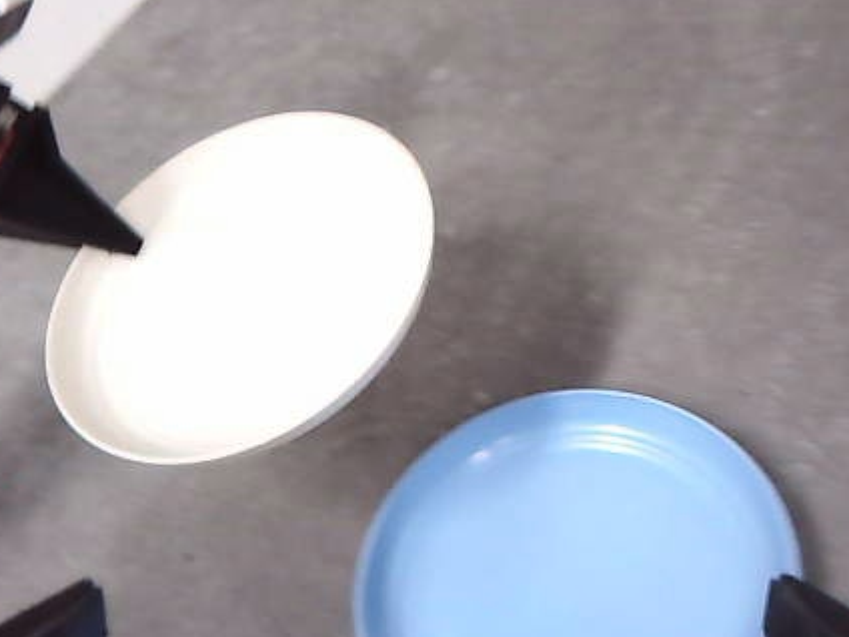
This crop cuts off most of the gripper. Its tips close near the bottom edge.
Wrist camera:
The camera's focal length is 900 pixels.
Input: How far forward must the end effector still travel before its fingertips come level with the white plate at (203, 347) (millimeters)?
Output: About 309 mm.
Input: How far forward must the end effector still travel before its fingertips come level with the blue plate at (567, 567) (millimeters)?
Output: About 268 mm.
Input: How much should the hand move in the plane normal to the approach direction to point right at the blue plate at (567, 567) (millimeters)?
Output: In the gripper's frame, pointing the fingers straight at the blue plate at (567, 567) calls for a shift of 63 mm right and 164 mm down.
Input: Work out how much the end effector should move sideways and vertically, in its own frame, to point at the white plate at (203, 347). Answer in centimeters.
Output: To center the white plate at (203, 347) on the tool axis, the gripper moves 11.2 cm left and 6.6 cm down.
